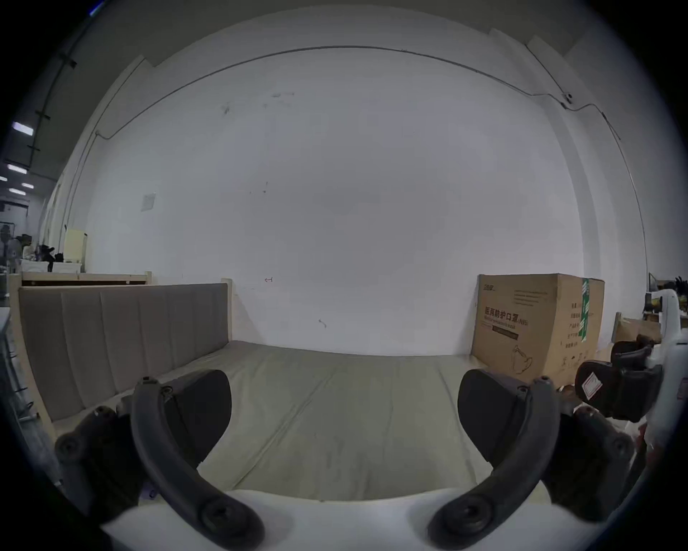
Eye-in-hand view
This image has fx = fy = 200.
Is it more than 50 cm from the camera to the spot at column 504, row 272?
yes
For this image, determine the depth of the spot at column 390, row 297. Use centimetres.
110.7 cm
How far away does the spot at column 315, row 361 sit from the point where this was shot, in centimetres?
95.7 cm
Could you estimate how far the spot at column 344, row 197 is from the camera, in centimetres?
112.1 cm
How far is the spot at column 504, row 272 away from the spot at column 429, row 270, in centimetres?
56.5 cm
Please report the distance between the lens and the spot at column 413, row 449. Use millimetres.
376 mm
